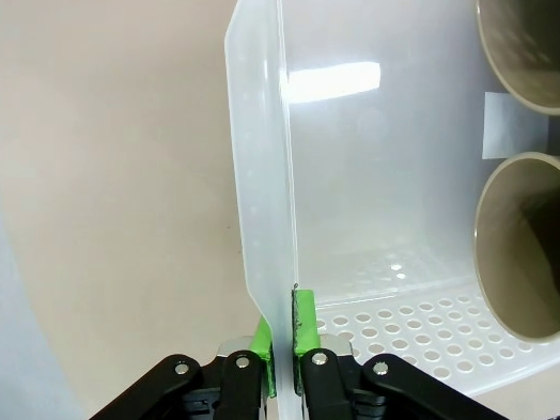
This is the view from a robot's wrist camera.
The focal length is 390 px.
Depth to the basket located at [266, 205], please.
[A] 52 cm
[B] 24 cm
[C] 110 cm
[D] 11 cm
[D] 11 cm

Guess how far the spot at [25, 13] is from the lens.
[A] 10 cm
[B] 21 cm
[B] 21 cm

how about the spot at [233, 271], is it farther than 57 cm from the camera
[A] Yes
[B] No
[B] No

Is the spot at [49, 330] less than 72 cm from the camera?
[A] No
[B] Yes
[B] Yes

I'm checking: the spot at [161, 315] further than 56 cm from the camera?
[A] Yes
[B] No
[B] No

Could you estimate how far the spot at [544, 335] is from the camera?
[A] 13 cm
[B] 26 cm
[A] 13 cm

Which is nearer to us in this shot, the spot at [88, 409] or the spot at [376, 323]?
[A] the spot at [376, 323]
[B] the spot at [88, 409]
[A] the spot at [376, 323]

